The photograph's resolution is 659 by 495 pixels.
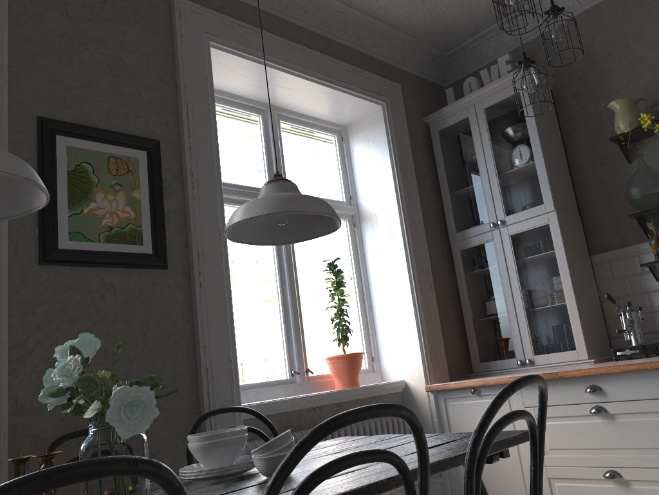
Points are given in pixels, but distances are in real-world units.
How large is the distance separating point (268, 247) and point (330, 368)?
4749mm

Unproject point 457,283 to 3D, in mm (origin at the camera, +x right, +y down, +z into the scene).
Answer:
(737, 255, 4074)

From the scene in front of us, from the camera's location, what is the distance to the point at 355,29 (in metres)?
3.90

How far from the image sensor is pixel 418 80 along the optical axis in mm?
4397

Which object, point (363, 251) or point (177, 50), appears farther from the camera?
point (363, 251)

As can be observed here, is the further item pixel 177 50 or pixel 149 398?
pixel 177 50

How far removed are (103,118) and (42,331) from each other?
38.0 inches

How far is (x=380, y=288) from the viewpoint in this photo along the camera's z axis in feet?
12.7

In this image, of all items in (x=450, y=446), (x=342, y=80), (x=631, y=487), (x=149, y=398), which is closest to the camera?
(x=149, y=398)

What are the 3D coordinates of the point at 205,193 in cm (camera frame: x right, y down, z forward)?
(-72, -26, 275)

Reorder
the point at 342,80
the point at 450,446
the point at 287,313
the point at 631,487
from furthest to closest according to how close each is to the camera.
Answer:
the point at 342,80 > the point at 287,313 > the point at 631,487 > the point at 450,446

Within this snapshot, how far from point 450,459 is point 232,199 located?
2.27 meters

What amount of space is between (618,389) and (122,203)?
8.01 ft

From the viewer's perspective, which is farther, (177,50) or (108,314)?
(177,50)

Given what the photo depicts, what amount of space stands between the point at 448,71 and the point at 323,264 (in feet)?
15.0

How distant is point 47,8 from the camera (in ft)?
8.08

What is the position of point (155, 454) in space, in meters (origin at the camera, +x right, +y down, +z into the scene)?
(-0.80, 0.83, 2.31)

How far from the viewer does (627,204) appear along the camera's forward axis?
141 inches

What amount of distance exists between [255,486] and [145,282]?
1271 millimetres

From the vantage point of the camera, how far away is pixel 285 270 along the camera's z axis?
3.50m

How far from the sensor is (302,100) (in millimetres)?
3749

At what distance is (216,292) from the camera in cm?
266

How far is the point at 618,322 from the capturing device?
3.52 metres
